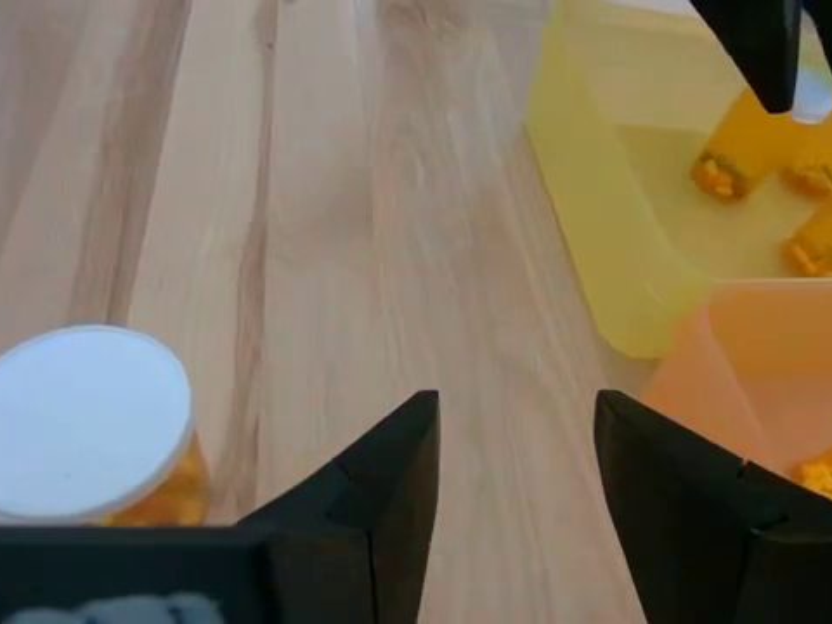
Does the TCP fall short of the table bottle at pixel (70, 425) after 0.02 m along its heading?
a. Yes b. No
b

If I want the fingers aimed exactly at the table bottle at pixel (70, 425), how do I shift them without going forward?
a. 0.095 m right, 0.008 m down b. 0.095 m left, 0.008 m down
b

